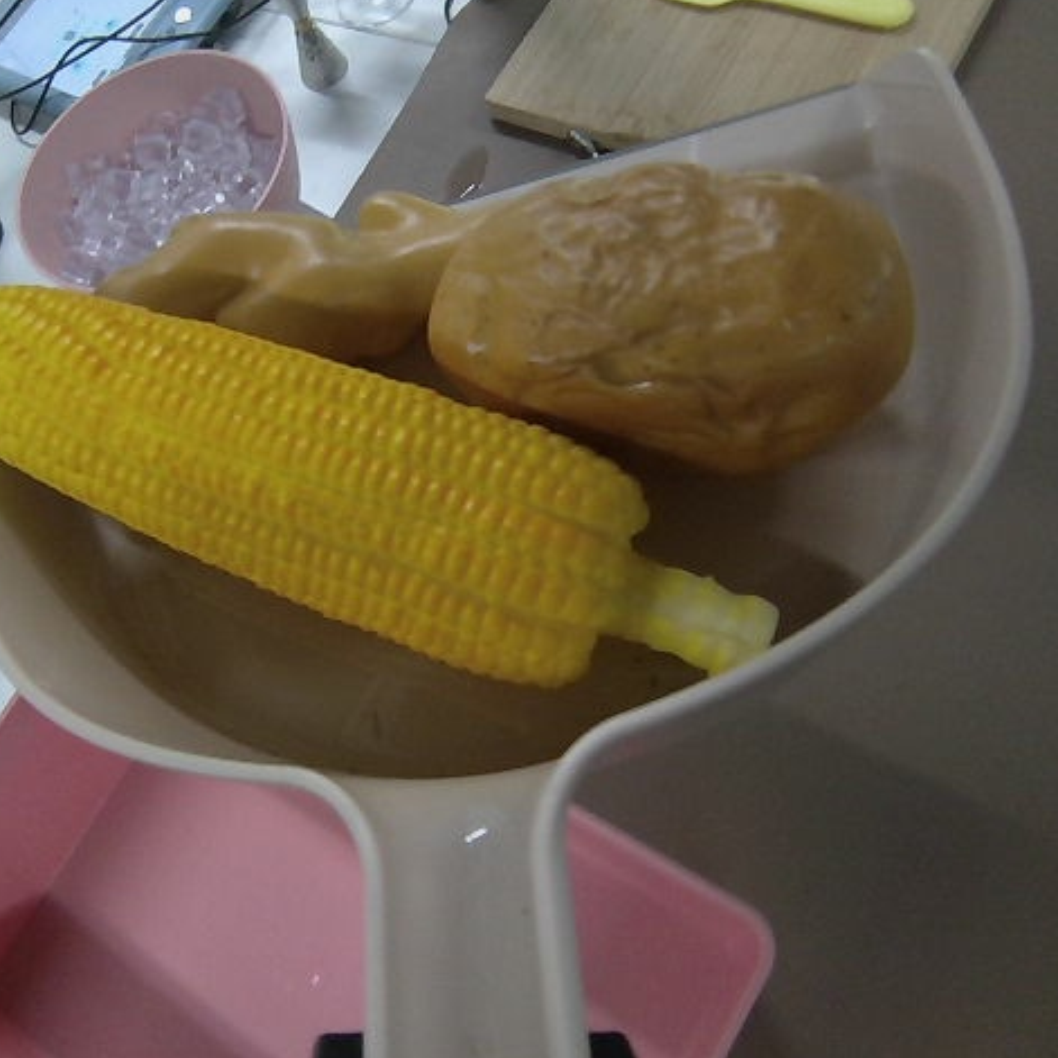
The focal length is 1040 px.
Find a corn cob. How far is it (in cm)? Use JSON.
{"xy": [443, 524], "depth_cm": 16.1}
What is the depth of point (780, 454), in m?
0.168
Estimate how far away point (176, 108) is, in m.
0.735
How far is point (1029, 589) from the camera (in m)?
0.464
